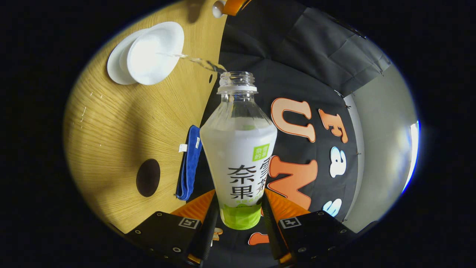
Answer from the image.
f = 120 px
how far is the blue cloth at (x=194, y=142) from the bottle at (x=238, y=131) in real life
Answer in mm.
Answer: 440 mm.
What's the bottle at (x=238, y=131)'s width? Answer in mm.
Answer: 50 mm.
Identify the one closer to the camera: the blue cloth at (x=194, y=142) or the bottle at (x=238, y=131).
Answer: The bottle.
